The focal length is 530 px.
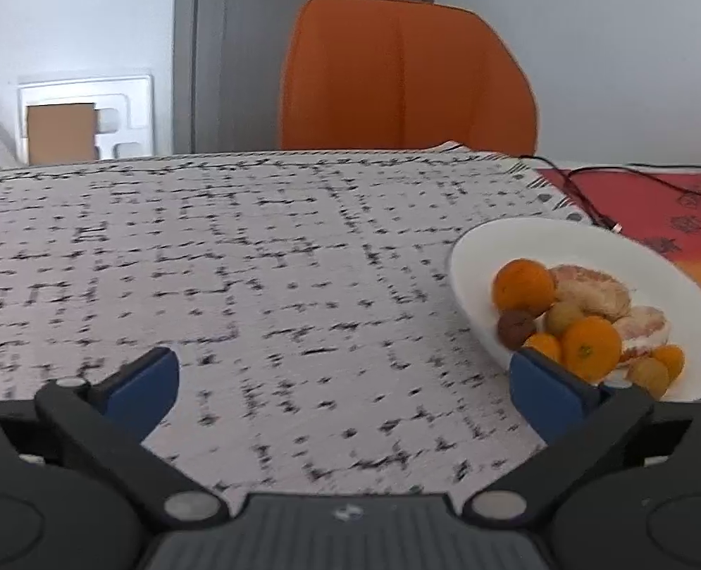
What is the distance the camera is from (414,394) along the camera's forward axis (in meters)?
0.282

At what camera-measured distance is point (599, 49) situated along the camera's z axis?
0.999 metres

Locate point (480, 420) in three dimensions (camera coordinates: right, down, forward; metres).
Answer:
(0.069, 0.074, 0.270)

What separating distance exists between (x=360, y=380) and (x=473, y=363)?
71 mm

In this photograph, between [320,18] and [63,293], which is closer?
[63,293]

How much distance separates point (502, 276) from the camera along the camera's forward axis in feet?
1.079

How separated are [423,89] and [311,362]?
67.0cm

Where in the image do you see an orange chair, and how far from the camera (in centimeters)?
(404, 82), 82.4 centimeters

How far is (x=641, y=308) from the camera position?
343mm

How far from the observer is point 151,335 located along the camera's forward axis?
28.9cm

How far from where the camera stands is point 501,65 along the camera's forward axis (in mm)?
834

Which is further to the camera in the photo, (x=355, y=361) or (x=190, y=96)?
(x=190, y=96)

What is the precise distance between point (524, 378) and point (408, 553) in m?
0.083

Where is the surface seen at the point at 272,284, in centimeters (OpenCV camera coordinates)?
(-5.1, 0.0, 34.2)

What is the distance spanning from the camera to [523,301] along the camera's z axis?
1.040ft

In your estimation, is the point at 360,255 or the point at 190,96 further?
the point at 190,96

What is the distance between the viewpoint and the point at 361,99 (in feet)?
2.527

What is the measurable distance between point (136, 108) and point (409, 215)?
1.393 meters

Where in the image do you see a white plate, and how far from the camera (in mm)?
[500, 243], 372 mm
